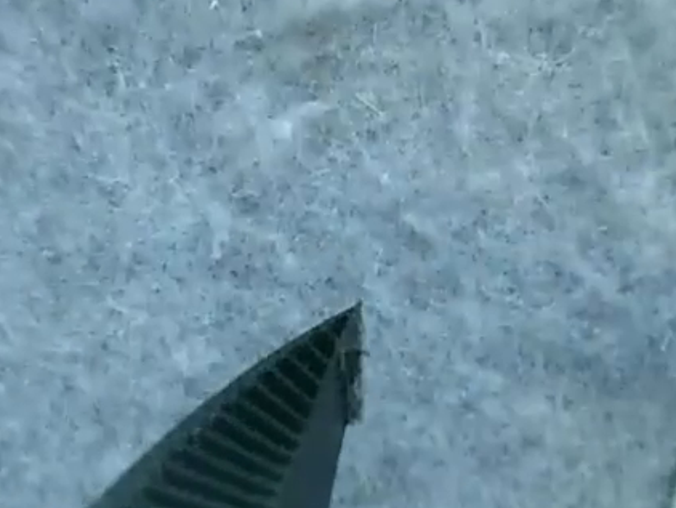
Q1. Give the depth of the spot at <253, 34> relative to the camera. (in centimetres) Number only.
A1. 13.8

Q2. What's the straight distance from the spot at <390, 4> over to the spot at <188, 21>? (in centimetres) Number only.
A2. 4.0

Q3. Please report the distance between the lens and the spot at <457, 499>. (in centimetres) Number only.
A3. 13.0

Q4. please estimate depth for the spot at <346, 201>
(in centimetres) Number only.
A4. 13.4

